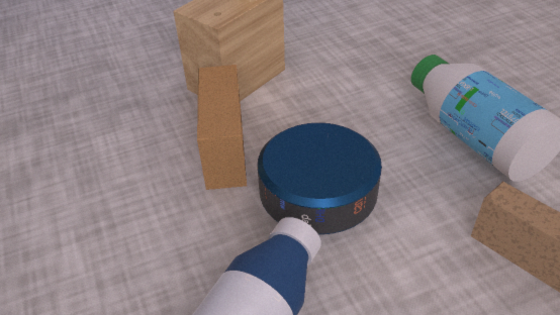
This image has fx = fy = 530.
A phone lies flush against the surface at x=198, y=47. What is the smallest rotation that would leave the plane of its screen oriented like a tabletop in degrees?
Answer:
90°.
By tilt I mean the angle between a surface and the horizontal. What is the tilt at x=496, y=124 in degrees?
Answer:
50°.
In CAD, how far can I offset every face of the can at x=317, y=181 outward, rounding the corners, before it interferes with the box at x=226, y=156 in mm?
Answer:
10 mm.
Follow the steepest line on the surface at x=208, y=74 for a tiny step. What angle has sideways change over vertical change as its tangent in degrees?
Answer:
90°.
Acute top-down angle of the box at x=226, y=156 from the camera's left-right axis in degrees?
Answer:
84°.
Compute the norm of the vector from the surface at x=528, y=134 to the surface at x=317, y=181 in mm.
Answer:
141 mm.
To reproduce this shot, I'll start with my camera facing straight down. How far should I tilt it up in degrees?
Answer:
47°.
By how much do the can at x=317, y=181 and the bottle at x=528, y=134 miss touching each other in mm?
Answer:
69 mm.
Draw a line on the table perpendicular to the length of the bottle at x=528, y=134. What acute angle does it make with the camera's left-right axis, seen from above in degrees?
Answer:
27°.
